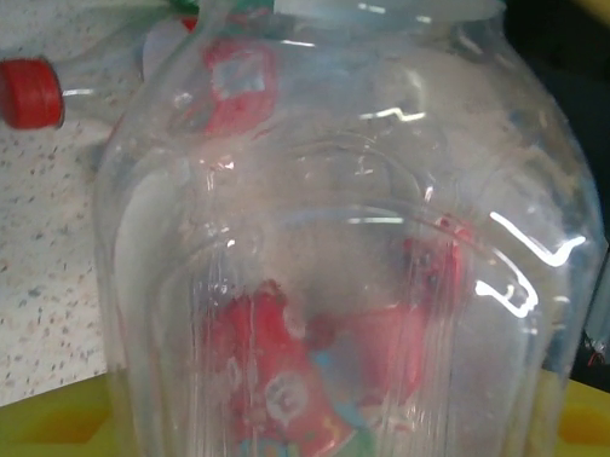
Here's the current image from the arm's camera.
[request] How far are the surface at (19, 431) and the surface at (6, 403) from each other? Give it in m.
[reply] Approx. 0.163 m.
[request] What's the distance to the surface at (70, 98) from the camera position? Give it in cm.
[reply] Approx. 20.7 cm.
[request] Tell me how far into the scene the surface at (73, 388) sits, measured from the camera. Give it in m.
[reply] Approx. 0.076 m.
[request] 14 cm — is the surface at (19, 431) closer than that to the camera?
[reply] Yes.
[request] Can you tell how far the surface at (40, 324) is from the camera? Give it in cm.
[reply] Approx. 21.1 cm.
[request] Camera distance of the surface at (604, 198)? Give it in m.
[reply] Approx. 0.644 m.
